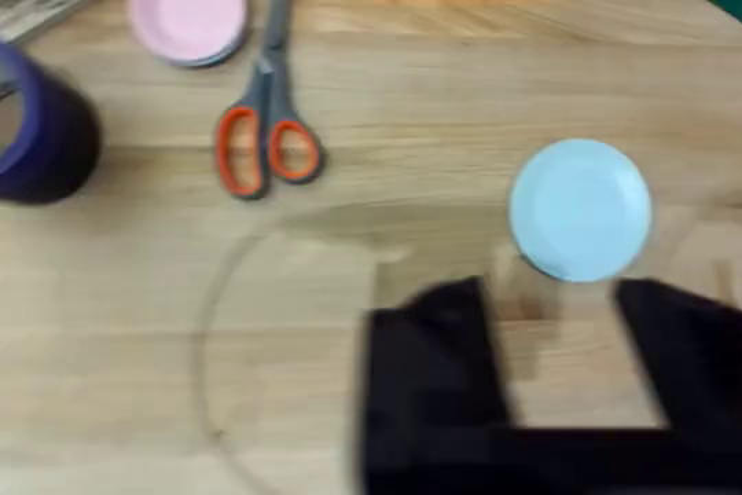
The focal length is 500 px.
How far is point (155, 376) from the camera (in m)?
0.369
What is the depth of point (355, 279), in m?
0.386
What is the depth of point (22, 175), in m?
0.310
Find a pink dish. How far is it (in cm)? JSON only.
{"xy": [190, 26], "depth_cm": 37.2}
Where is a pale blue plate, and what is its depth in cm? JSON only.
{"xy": [580, 211], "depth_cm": 40.3}
